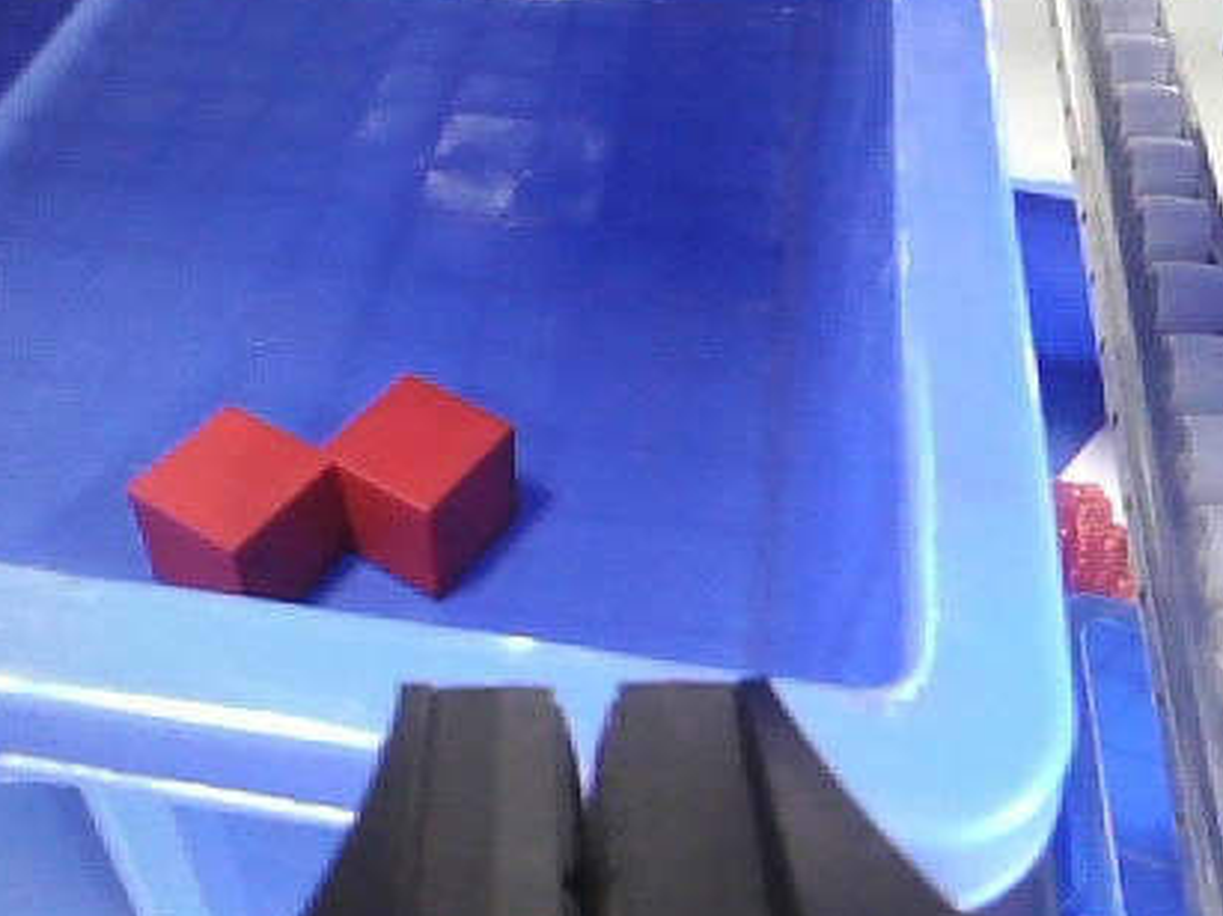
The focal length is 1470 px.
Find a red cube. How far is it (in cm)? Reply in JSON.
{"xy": [424, 462], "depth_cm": 36.3}
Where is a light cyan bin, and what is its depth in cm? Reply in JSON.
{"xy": [114, 75], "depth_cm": 55.2}
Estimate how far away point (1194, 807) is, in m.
0.38
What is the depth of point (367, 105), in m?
0.54
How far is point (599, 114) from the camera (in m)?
0.54
